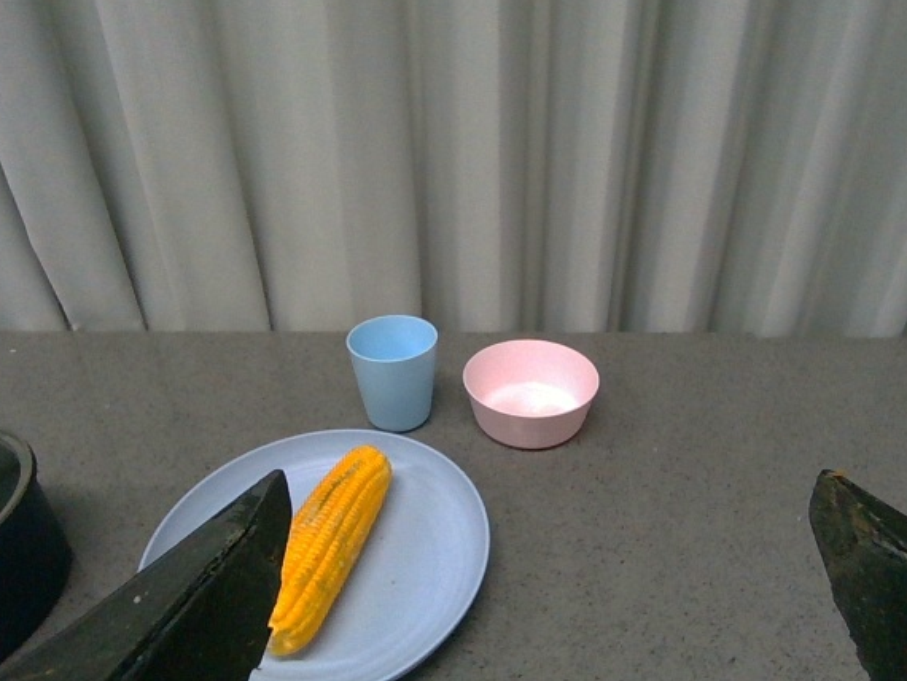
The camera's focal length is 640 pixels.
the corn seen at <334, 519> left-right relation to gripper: left
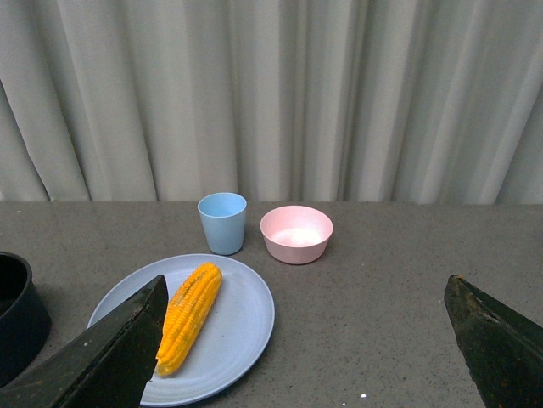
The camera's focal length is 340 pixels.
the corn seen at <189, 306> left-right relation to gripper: left
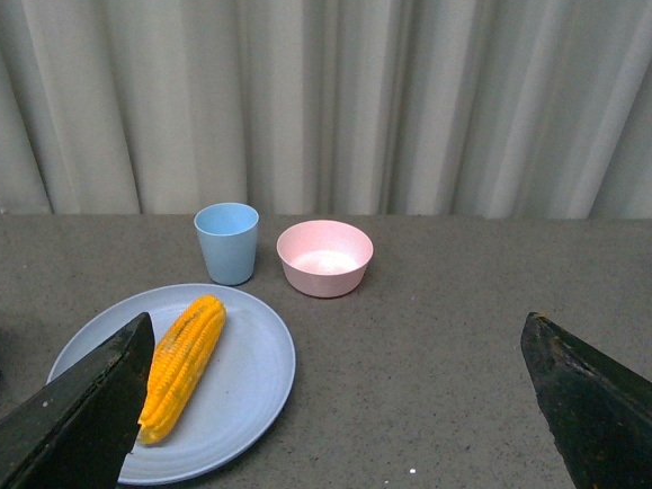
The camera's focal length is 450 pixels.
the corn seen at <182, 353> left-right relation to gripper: left
